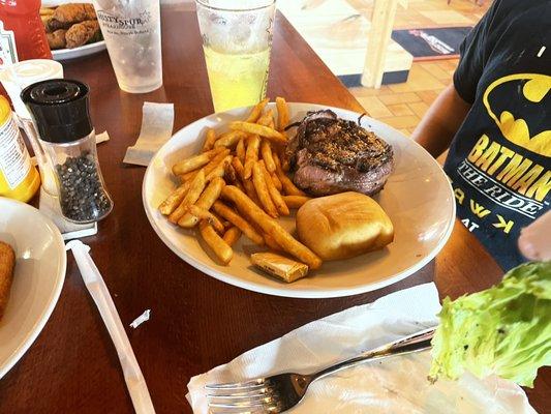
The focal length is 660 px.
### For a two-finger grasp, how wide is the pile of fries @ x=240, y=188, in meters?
0.154 meters

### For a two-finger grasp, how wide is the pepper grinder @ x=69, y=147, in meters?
0.044 meters

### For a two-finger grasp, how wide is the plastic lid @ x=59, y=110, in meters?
0.055 meters

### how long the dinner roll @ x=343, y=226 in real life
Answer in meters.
0.083 meters

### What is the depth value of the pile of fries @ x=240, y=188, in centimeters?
62.9 centimeters

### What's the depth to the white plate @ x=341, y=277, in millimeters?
546 millimeters

